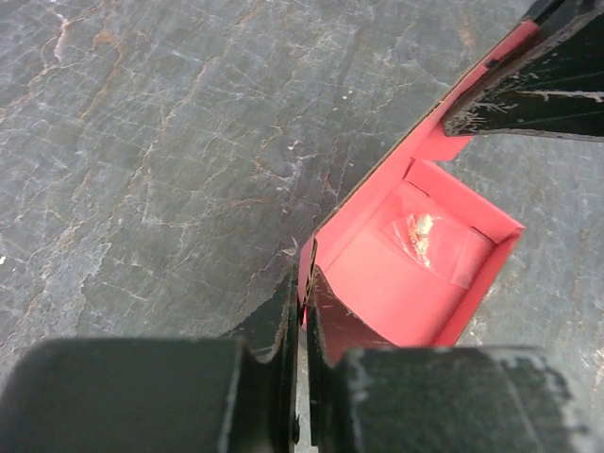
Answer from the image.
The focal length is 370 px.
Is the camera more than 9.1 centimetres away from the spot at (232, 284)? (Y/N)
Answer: Y
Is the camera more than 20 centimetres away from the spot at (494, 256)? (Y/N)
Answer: Y
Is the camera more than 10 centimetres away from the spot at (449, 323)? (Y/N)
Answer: Y
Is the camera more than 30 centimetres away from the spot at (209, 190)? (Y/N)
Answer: N
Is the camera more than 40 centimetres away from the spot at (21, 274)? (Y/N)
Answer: N
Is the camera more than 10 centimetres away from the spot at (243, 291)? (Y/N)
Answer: Y
